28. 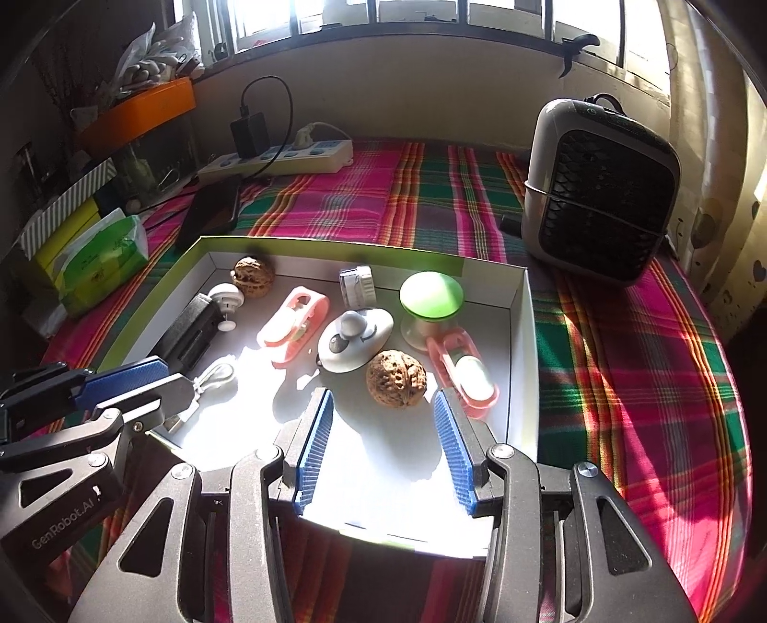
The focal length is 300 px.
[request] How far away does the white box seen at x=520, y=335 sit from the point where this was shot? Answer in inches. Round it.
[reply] approx. 6 in
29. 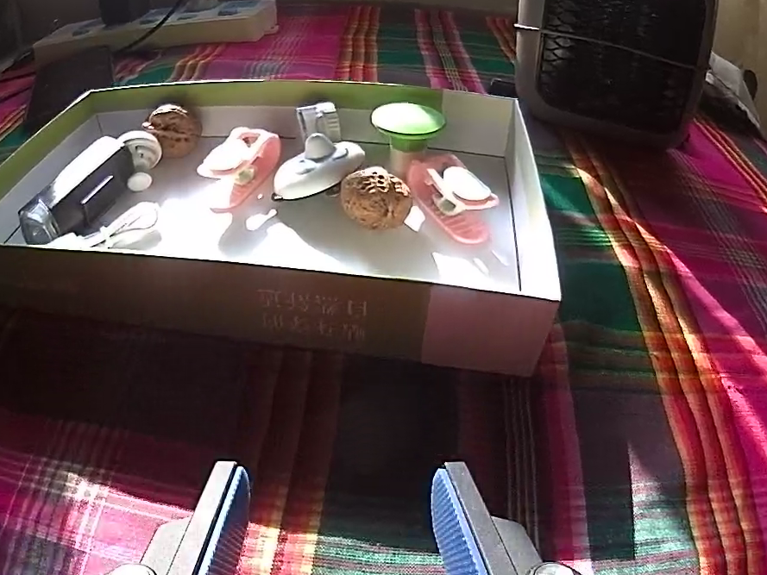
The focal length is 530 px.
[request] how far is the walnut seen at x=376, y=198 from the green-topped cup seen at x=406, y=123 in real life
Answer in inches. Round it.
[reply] approx. 2 in
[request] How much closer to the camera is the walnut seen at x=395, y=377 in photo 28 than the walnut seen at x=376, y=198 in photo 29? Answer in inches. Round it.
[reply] 3 in
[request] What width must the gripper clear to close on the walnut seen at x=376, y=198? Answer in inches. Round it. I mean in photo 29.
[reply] approx. 1 in
